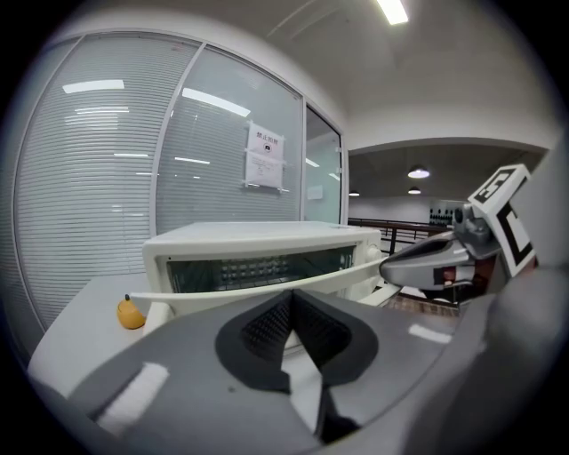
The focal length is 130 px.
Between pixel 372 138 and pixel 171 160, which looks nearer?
pixel 171 160

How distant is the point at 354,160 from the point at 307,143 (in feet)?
11.53

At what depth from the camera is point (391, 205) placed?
485.6cm

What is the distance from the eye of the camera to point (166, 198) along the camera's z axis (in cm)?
54.4

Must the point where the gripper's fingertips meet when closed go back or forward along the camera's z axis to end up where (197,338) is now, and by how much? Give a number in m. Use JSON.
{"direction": "back", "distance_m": 0.065}

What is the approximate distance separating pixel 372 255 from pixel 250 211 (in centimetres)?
78.5

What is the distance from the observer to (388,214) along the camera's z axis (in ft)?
16.30

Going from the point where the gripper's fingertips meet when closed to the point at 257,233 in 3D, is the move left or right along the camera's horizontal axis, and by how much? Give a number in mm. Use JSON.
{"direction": "left", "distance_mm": 50}

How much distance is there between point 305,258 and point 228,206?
1.944ft

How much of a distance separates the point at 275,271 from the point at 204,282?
0.746ft

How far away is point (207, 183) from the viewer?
2.236ft

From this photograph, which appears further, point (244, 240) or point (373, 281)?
point (373, 281)

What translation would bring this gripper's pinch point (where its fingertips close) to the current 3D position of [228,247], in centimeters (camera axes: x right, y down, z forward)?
(-7.5, -2.8, 3.8)

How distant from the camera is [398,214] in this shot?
4.67 m

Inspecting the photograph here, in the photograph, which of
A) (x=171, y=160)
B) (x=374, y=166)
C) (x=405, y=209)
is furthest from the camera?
(x=405, y=209)

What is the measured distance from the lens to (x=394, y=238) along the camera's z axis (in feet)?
4.88

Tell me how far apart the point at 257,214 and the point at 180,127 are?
0.73 meters

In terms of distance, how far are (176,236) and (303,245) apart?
17.3cm

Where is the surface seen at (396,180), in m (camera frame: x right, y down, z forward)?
(4.421, -1.804, 4.262)

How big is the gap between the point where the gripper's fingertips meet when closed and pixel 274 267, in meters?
0.35

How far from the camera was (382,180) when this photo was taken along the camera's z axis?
4.65 metres

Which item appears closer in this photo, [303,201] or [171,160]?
[171,160]

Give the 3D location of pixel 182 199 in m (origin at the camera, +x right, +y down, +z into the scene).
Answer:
(-0.548, -0.142, 0.603)

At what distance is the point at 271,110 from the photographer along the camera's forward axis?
886mm

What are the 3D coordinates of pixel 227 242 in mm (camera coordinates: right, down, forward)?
(-68, 19, 148)

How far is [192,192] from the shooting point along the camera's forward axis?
633 millimetres

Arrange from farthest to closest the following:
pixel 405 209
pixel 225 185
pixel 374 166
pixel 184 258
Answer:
pixel 405 209 → pixel 374 166 → pixel 225 185 → pixel 184 258
